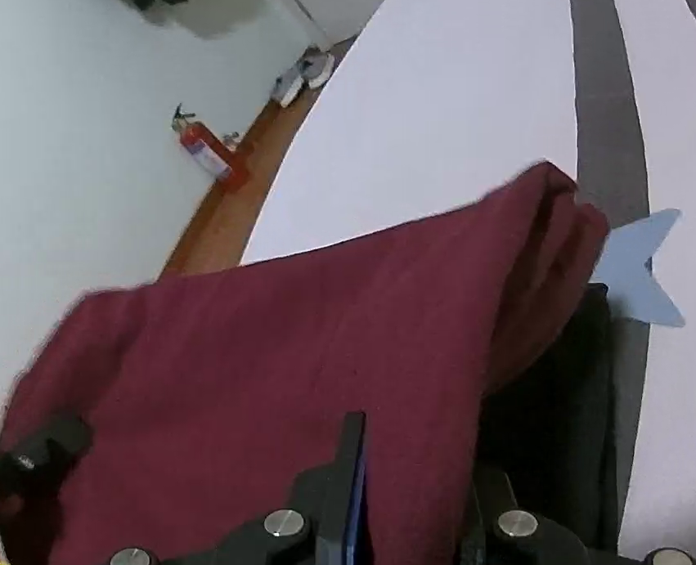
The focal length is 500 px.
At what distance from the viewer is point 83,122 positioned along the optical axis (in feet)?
4.76

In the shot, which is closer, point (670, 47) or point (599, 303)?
point (599, 303)

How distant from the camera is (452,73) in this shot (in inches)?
15.98

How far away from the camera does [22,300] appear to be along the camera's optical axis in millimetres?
1276

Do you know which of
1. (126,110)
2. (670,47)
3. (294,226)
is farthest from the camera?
(126,110)

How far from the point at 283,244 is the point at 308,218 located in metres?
0.03

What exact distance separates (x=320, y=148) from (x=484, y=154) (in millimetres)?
192

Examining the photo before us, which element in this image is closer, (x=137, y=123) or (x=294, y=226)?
(x=294, y=226)

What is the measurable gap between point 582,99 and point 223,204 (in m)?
1.65

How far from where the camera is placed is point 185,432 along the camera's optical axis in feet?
0.62

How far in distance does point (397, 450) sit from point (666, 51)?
32.1 cm

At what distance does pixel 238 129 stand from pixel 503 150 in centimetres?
179.3

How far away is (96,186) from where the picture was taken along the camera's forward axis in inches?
58.51

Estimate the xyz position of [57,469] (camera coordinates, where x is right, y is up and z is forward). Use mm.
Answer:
(-145, -89, 207)

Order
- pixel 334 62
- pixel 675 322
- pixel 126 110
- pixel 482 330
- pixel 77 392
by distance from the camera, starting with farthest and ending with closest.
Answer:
pixel 334 62, pixel 126 110, pixel 77 392, pixel 675 322, pixel 482 330

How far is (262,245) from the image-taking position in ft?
1.38

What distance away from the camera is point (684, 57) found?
25.0 cm

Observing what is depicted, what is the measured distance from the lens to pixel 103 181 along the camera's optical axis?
150.7 cm

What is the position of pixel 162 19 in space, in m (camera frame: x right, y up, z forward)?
(-0.734, 1.003, 1.664)

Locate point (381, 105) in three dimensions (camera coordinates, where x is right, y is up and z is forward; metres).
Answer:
(0.028, 0.162, 0.445)

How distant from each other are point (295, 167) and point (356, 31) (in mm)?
1962

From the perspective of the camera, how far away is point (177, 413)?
0.20m

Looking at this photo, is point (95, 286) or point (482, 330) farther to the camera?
point (95, 286)
